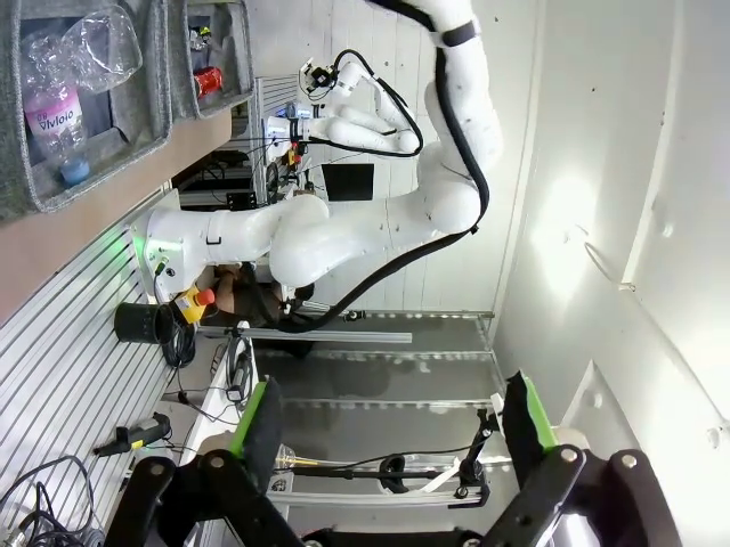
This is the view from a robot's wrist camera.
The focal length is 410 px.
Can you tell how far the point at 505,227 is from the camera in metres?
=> 3.7
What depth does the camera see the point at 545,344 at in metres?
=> 2.9
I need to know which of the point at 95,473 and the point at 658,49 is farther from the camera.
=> point at 658,49
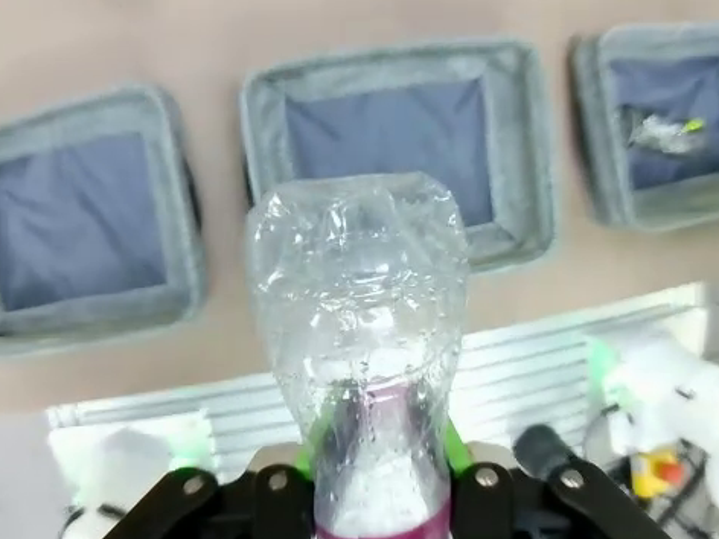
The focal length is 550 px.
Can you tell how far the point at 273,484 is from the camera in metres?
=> 0.1
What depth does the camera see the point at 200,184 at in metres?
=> 0.5
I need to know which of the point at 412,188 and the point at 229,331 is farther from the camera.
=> point at 229,331
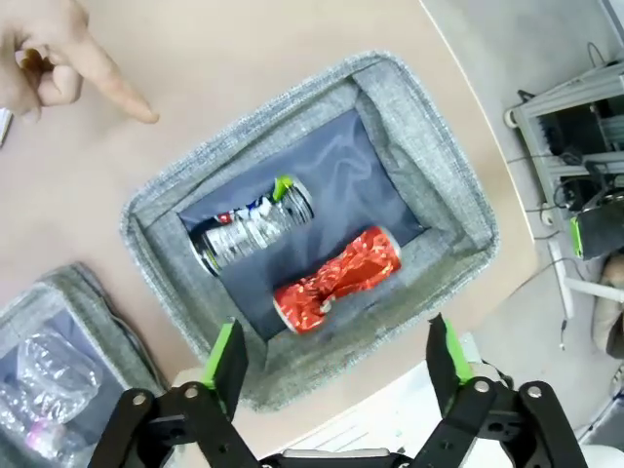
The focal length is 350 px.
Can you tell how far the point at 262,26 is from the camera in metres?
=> 0.3
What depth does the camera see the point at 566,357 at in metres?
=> 1.6
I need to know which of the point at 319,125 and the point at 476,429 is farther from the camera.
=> point at 319,125
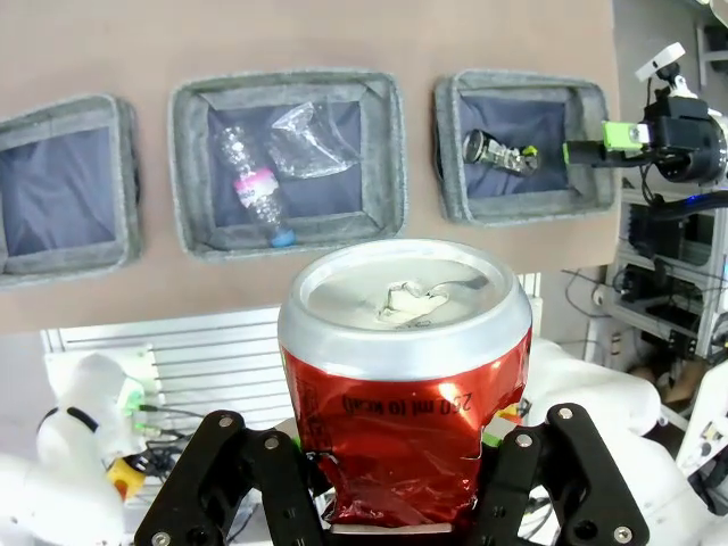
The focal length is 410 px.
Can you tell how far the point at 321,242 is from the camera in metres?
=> 0.5
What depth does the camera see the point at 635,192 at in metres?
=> 1.5
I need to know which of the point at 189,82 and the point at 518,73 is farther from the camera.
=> point at 518,73
